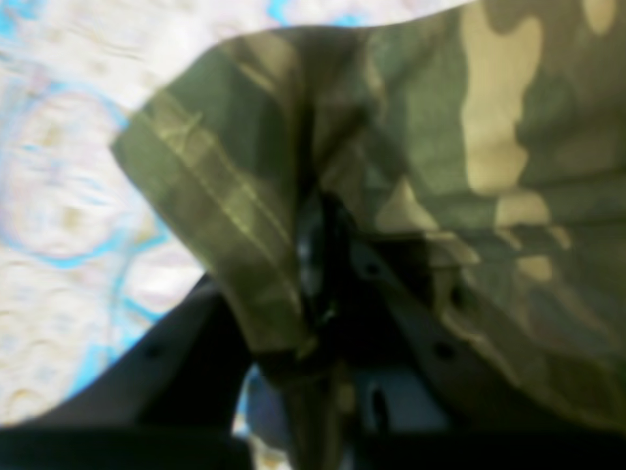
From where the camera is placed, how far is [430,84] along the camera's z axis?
10.7 centimetres

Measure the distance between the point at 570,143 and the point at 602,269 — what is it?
0.037 metres

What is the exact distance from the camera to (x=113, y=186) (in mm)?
161

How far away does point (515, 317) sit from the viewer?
10.6cm

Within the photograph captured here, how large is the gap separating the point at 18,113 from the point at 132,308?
4.68 inches

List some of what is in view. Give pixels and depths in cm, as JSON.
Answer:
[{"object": "T-shirt", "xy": [536, 162], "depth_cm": 10.1}]

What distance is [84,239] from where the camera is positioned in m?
0.168

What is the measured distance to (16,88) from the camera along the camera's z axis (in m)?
0.178

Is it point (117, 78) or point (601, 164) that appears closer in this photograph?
point (601, 164)

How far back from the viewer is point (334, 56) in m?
0.109

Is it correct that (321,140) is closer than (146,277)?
Yes

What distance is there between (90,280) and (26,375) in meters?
0.074

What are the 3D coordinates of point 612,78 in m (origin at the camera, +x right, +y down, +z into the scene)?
(0.080, -0.042, 0.095)

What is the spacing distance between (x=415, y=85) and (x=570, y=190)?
0.054 meters

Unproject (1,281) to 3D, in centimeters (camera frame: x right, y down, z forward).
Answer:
(-16.9, 2.5, 18.8)

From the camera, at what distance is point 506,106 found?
10.2 centimetres

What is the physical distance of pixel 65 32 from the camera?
0.550 feet
